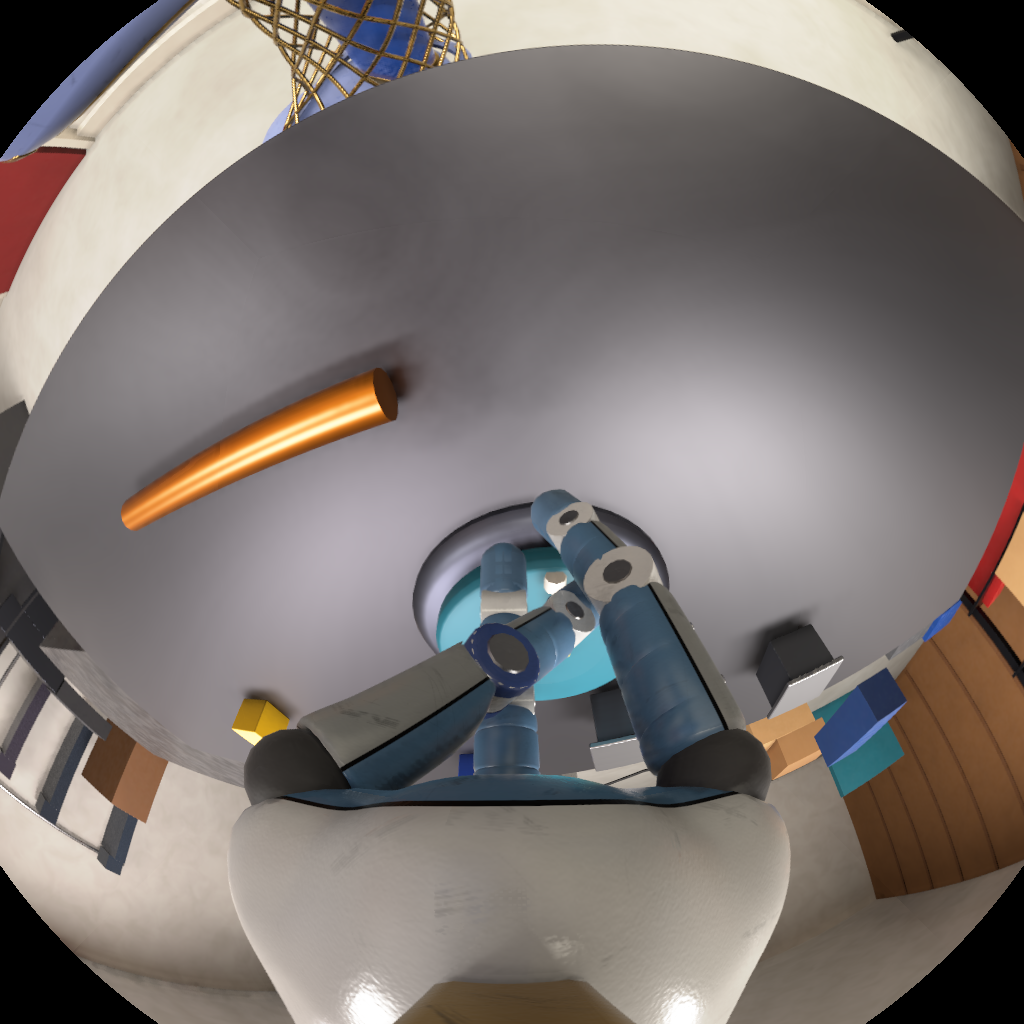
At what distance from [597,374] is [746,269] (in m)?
0.108

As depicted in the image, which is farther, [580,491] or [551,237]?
[580,491]

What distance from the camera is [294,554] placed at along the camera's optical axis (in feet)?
0.773

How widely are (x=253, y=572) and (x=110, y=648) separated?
21.41 inches

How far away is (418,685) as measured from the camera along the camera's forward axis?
0.061 m

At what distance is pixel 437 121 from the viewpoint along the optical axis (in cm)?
10.5

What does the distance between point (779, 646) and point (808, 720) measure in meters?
2.988

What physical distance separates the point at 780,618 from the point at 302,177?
49.6cm

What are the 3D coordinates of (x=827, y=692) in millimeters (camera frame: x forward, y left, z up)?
(2433, -3077, -1760)

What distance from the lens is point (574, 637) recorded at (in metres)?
0.100

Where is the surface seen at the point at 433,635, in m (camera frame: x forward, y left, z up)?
(0.258, 0.057, -0.089)

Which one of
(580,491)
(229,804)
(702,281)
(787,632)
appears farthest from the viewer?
(229,804)

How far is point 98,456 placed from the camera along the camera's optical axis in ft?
0.592

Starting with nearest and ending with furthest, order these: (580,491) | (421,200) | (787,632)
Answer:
(421,200) → (580,491) → (787,632)

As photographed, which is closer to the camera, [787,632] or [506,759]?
[506,759]

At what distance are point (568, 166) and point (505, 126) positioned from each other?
0.122 ft

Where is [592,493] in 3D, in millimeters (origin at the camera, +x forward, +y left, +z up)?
(216, -47, 11)

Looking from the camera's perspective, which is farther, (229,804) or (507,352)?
(229,804)

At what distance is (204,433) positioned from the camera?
7.22 inches

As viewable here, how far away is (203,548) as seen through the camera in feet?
0.763

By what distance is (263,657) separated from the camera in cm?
30.7

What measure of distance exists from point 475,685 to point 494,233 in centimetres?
17.9

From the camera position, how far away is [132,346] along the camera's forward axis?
0.143m
